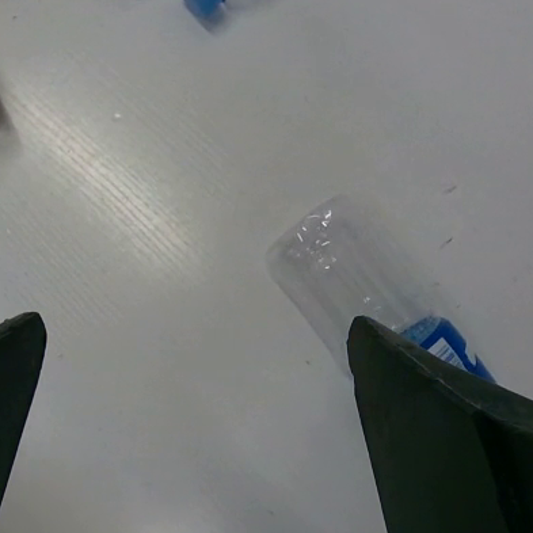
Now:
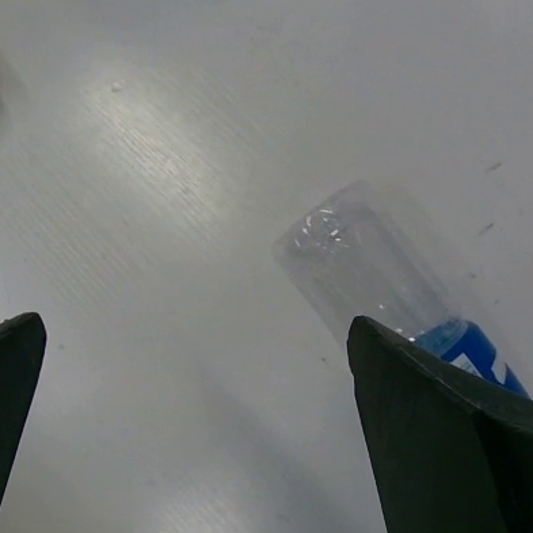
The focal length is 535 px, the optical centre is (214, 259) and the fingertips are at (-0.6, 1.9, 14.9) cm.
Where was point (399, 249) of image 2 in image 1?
[380, 256]
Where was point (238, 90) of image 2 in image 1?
[225, 121]
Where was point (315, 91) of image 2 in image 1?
[294, 123]
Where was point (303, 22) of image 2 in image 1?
[281, 64]
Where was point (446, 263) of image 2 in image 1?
[417, 272]
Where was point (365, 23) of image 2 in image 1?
[335, 67]
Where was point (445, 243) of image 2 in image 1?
[418, 252]
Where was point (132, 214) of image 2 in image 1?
[129, 232]
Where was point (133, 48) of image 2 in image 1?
[131, 82]
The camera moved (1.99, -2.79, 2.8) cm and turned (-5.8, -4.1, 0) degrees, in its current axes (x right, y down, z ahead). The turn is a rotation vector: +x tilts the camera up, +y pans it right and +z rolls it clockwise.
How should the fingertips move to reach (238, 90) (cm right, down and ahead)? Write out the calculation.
Same point in image 1: (225, 121)
Lens distortion: small
Without the rotation = (225, 121) rotated by (5.8, 4.1, 0) degrees = (264, 61)
Disparity in y = 61 - 90 = -29 px
Pixels from centre = 61 - 259 = -198 px
Depth = (focal length × move down - pixels from centre × move ahead) / disparity = (535 × (-2.79) - (-198) × 2.8) / (-29) = (-1492.65 - (-554.4)) / (-29) = -938.25 / (-29) = 32.4 cm
Right of the camera = (x - centre x) × depth / focal length = (238 - 214) × 32.4 / 535 = 1.5 cm
Down from the camera = (y - centre y) × depth / focal length = (90 - 259) × 32.4 / 535 = -10.2 cm
Offset = (right, down, depth) - fingertips = (1.5, -10.2, 32.4) - (-0.6, 1.9, 14.9) = (2.1, -12.1, 17.5) cm
Is that point where the fingertips would close? no
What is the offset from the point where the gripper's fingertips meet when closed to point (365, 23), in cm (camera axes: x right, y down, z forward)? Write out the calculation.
Same point in image 1: (335, 67)
Lens distortion: small
Without the rotation = (335, 67) rotated by (5.8, 4.1, 0) degrees = (382, -1)
Disparity in y = -1 - 23 = -24 px
Pixels from centre = -1 - 259 = -260 px
Depth = (focal length × move down - pixels from centre × move ahead) / disparity = (535 × (-2.79) - (-260) × 2.8) / (-24) = (-1492.65 - (-728)) / (-24) = -764.65 / (-24) = 31.9 cm
Right of the camera ≈ 9.1 cm
Down from the camera ≈ -14.2 cm
Offset = (right, down, depth) - fingertips = (9.1, -14.2, 31.9) - (-0.6, 1.9, 14.9) = (9.7, -16.1, 17.0) cm
Is that point where the fingertips would close? no
